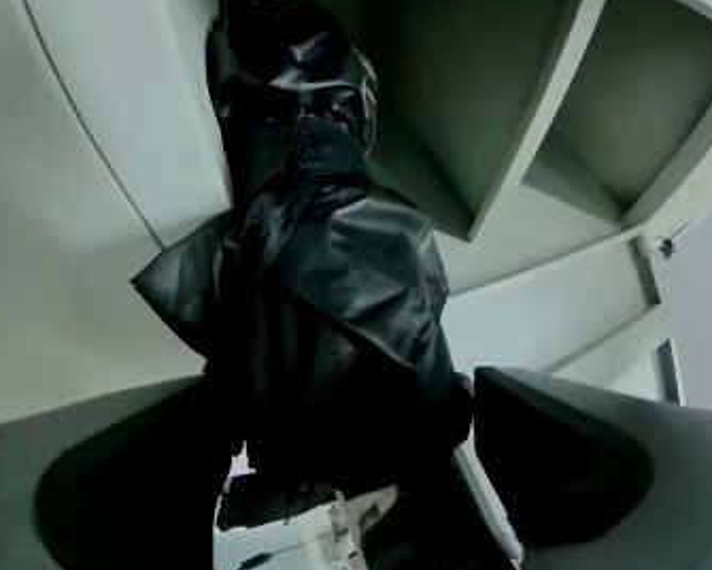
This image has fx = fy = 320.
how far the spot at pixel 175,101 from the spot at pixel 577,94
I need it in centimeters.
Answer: 47.1 centimeters
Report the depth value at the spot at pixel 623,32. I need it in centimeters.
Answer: 22.6 centimeters
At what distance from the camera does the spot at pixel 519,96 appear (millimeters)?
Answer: 182 millimeters
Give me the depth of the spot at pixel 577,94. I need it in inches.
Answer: 12.8 inches
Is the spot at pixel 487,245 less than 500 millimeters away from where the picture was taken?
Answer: yes
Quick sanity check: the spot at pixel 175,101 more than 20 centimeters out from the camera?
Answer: no
